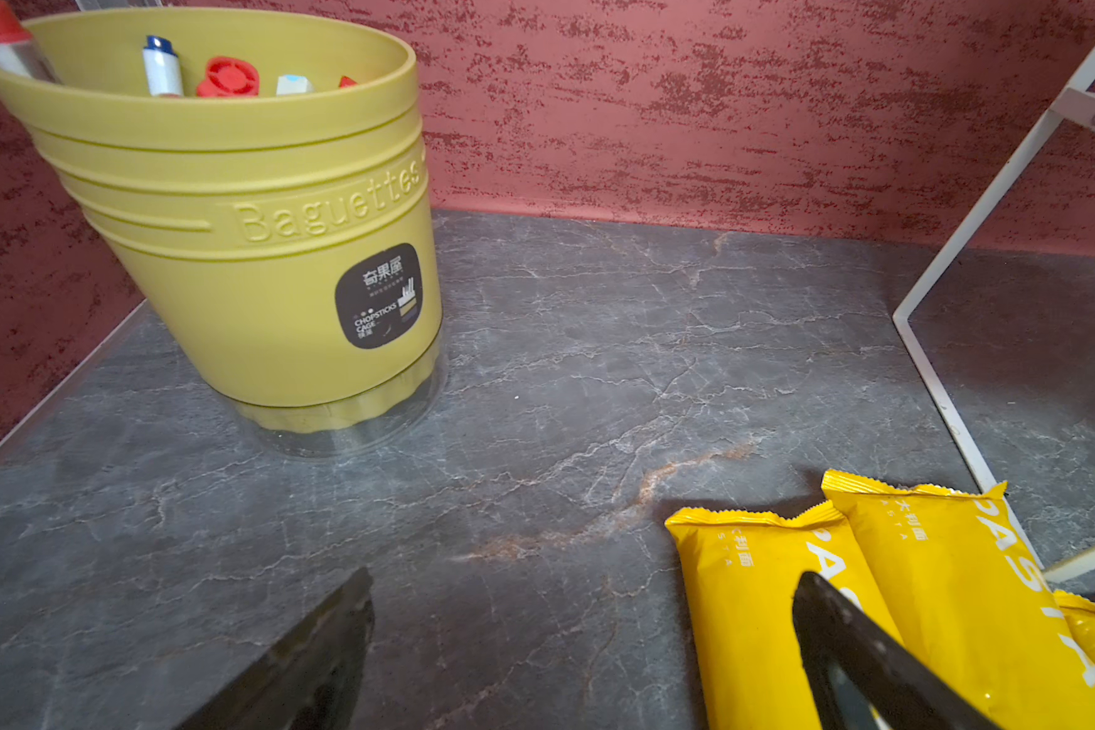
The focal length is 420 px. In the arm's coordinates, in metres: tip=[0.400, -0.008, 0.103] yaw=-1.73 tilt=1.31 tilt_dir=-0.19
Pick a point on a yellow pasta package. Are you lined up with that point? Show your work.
Yellow pasta package: pixel (747, 556)
Where the gripper would land if it went straight down: (555, 699)
Offset right in the image ≈ 0.077 m
Offset up in the image ≈ 0.043 m
Image right, in the arm's axes = (cos(yaw), sin(yaw)) = (cos(-1.73), sin(-1.73)) = (-0.159, -0.987)
Image up, in the arm's axes = (-sin(yaw), cos(yaw)) = (0.987, -0.159)
Move = offset right * image right + offset up * image up = 0.077 * (-0.159, -0.987) + 0.043 * (0.987, -0.159) = (0.030, -0.083) m
Goal = tip + move = (0.400, -0.008) + (0.030, -0.083) = (0.430, -0.091) m
Length of the move = sqrt(0.030^2 + (-0.083)^2) = 0.088 m
Lined up (within 0.02 m)? 0.088 >= 0.02, so no
